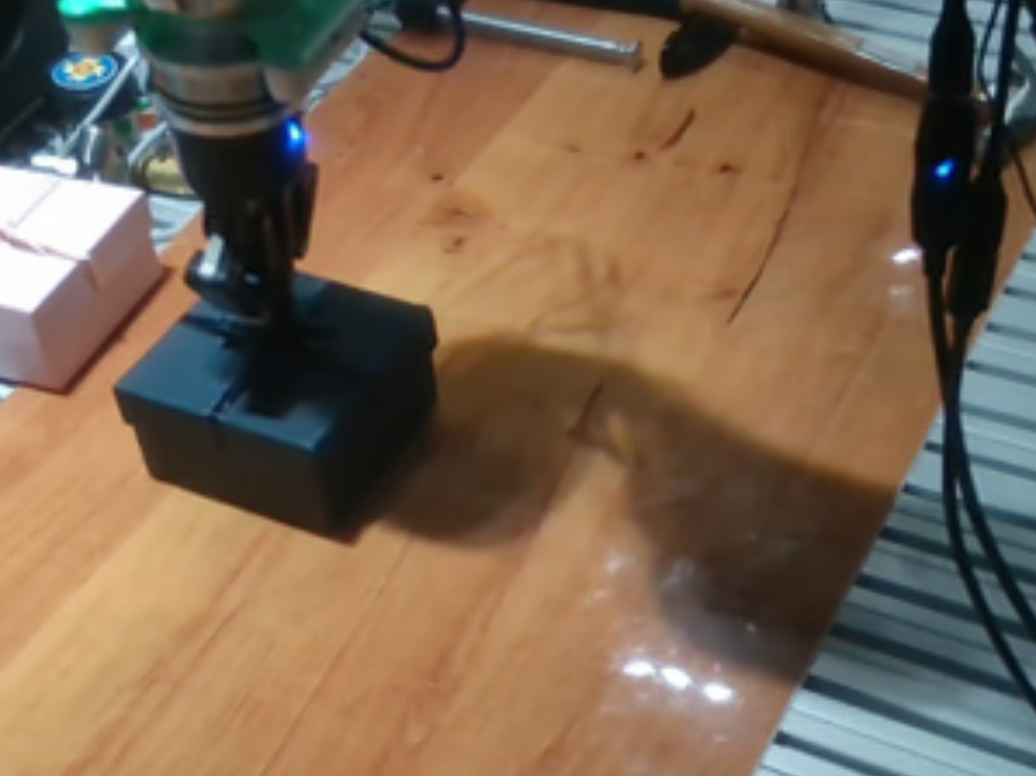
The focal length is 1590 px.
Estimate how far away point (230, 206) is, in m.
0.908
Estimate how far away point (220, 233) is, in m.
0.923
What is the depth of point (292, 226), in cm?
97.3
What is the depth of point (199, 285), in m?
0.928
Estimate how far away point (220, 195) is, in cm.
90.4
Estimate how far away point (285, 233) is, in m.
0.970
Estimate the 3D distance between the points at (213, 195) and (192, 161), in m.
0.022
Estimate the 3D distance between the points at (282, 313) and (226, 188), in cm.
13.3
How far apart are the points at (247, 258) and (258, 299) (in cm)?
3.4
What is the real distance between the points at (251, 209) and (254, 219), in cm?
0.7
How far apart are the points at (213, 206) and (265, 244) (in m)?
0.042
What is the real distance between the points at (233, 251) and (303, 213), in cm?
8.0
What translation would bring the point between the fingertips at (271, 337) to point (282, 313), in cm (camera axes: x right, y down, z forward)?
0.8, -1.5, -0.5
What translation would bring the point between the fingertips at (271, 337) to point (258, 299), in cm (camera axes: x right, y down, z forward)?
0.1, -1.5, -5.3
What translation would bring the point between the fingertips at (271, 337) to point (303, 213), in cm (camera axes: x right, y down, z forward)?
2.5, -7.3, -3.1
